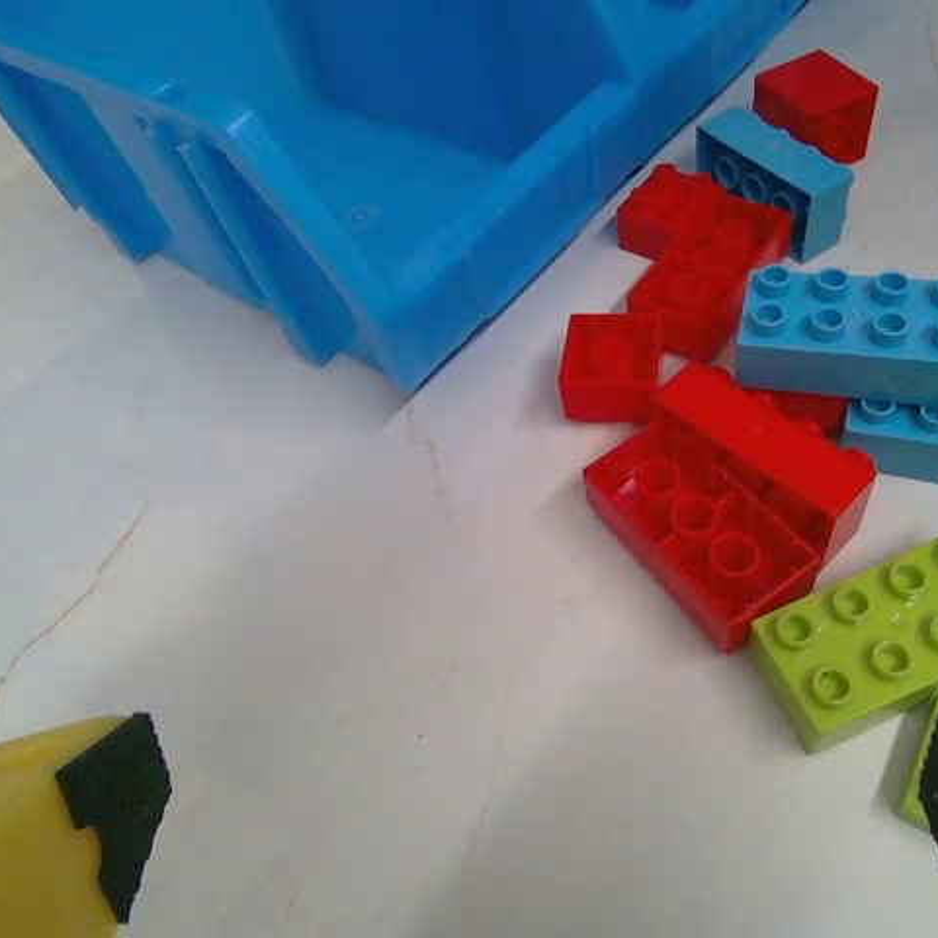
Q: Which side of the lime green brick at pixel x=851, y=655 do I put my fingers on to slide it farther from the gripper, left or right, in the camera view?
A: Left
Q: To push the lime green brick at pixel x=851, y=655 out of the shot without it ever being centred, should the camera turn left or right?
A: Left
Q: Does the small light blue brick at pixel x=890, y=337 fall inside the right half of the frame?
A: Yes
